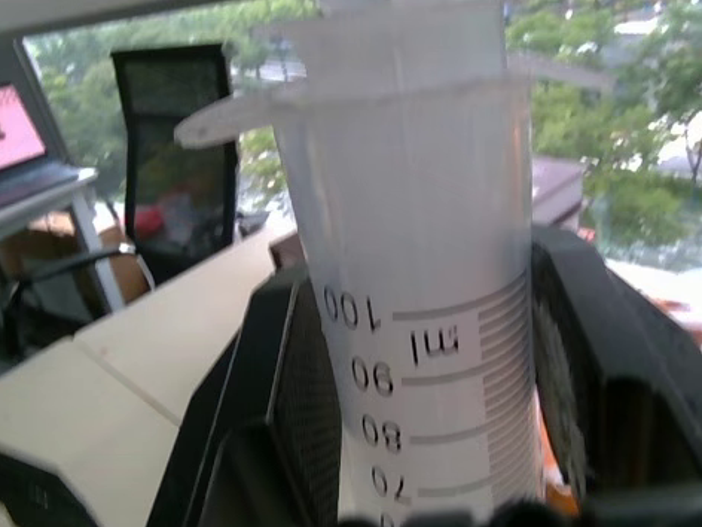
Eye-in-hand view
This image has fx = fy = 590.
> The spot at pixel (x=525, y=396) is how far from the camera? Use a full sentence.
Looking through the camera, the spot at pixel (x=525, y=396) is about 8.9 cm away.
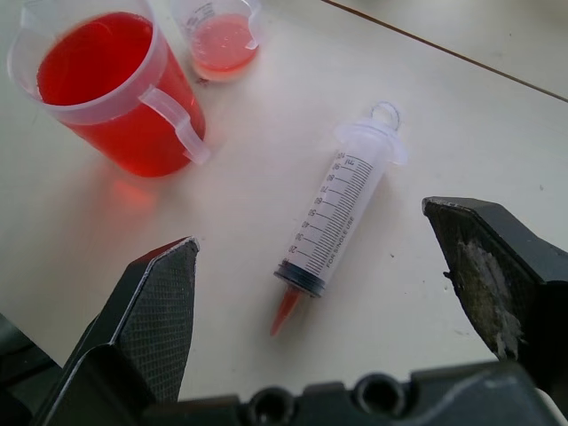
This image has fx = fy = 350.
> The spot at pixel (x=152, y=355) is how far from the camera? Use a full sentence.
Looking through the camera, the spot at pixel (x=152, y=355) is about 6.8 cm away.
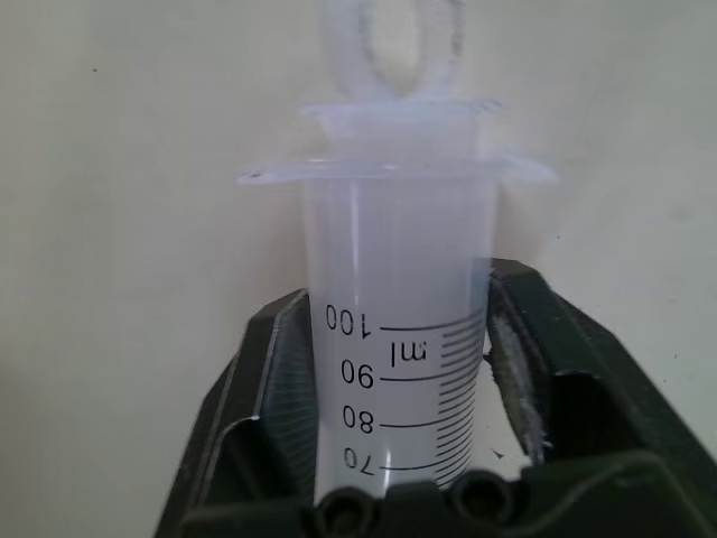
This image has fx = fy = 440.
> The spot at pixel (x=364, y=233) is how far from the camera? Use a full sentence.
Looking through the camera, the spot at pixel (x=364, y=233) is about 7.7 cm away.
